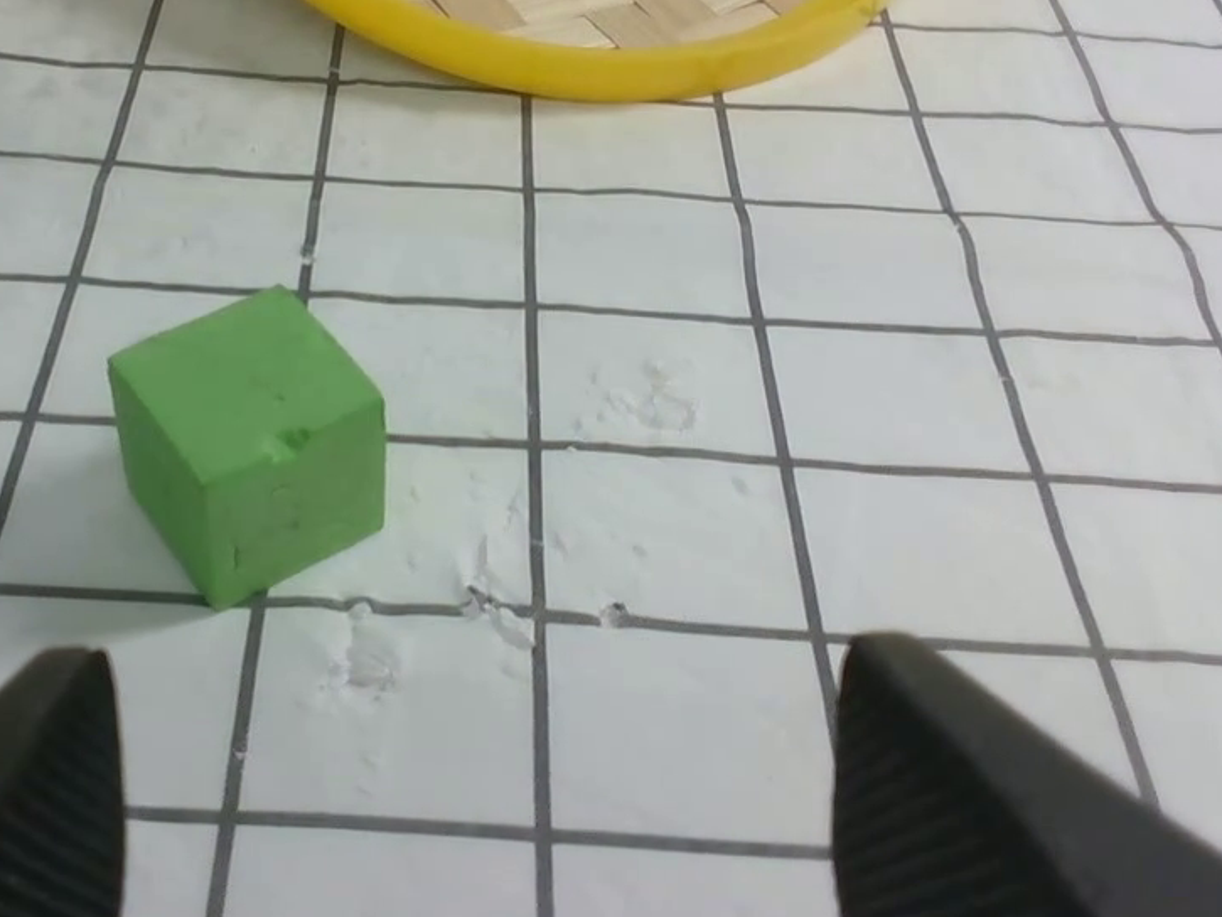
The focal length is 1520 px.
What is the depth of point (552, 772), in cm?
24.1
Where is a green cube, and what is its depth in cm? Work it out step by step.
Location: (250, 445)
Opposite edges: (191, 321), (319, 560)
Apparent size = √((319 − 191)² + (560 − 321)²) = 271 px
True size ≈ 4.7 cm
Distance = focal length × true size / apparent size = 1520 × 4.7 / 271 = 26.4 cm
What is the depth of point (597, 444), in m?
0.292
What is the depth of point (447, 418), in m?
0.296
